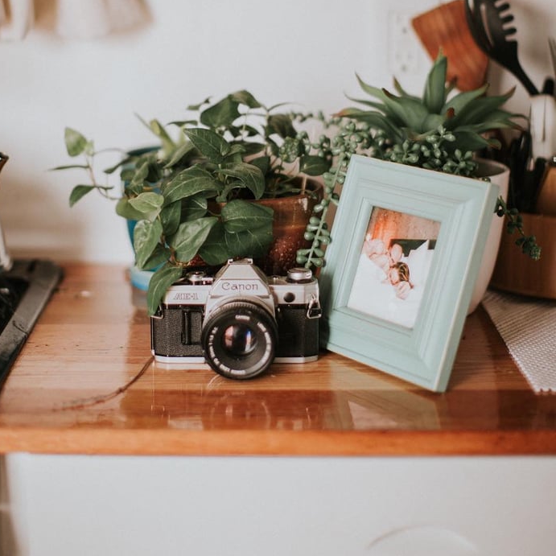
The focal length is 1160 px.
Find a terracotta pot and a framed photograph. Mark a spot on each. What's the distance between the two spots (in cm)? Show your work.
Terracotta pot: pixel (288, 230), depth ≈ 105.5 cm
Framed photograph: pixel (403, 268), depth ≈ 100.3 cm
Gap across the image ≈ 10.2 cm
Depth gap = 105.5 − 100.3 = 5.2 cm
Total distance = √(gap across the image² + depth gap²) = √(10.2² + 5.2²) = 11.4 cm
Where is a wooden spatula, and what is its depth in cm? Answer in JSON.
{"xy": [453, 43], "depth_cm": 120.1}
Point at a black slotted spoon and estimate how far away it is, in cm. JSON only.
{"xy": [495, 30], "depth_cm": 118.7}
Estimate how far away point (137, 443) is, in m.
0.919
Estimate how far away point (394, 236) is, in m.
1.012
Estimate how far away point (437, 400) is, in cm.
96.4
